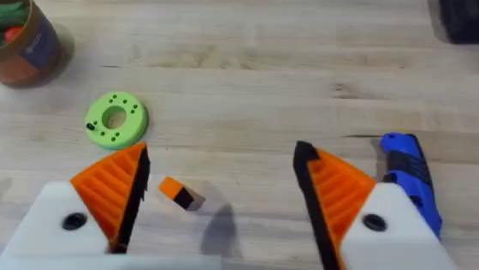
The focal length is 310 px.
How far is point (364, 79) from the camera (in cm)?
46.5
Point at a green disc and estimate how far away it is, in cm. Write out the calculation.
Pixel: (116, 138)
Edges: (85, 120), (147, 120)
Apparent size = 147 − 85 = 62 px
True size ≈ 9.1 cm
Depth = focal length × true size / apparent size = 310 × 9.1 / 62 = 45.5 cm
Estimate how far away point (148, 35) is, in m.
0.529
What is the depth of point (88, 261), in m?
0.115
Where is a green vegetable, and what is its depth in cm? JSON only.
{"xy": [1, 16], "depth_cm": 47.5}
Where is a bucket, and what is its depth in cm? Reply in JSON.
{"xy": [20, 63], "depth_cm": 45.6}
